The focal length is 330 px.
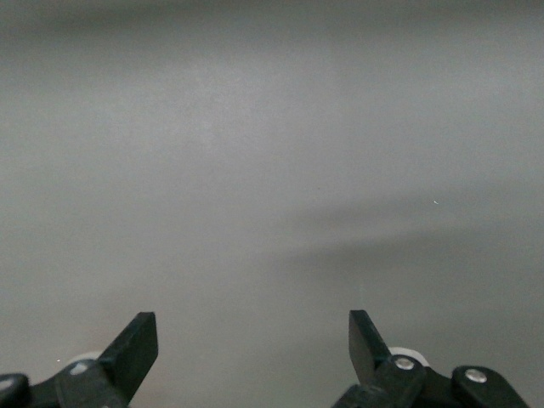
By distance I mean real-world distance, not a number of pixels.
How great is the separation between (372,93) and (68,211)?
0.536 metres

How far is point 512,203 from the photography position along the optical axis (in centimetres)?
53.4

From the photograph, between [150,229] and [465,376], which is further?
[150,229]

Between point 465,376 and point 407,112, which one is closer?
point 465,376

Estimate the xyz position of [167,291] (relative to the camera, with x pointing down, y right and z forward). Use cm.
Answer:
(14.6, -18.7, 57.6)

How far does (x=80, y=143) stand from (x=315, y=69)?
0.396 meters

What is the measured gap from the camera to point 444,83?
0.504 metres

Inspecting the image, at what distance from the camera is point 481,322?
57.2 cm

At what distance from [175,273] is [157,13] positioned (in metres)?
0.416

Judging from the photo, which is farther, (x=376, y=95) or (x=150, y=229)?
(x=150, y=229)

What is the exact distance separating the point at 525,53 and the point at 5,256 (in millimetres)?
911

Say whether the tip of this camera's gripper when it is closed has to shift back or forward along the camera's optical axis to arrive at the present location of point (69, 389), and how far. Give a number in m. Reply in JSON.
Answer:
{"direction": "back", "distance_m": 0.067}

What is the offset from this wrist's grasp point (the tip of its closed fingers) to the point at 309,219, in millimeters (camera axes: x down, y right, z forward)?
(-42, 69, 383)

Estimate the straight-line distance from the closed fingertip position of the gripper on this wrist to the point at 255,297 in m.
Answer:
0.421

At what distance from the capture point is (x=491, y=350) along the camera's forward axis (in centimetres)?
58.1

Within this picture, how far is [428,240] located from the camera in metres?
0.549

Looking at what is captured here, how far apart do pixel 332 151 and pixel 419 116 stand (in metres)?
0.145

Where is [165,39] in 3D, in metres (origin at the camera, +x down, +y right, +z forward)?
(-0.258, -0.168, 0.502)

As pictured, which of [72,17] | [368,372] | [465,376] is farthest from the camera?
[72,17]

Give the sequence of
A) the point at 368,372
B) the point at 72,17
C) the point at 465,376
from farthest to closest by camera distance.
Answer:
1. the point at 72,17
2. the point at 368,372
3. the point at 465,376

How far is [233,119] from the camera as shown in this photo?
1.710ft

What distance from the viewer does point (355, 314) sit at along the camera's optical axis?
0.164 meters

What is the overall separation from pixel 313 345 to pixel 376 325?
0.117m

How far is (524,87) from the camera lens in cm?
50.3

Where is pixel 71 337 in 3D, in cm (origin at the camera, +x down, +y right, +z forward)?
(23.8, -37.1, 59.7)

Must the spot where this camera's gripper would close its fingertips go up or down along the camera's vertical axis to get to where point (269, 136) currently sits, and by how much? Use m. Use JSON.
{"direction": "up", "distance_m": 0.176}

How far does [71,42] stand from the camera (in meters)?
0.506
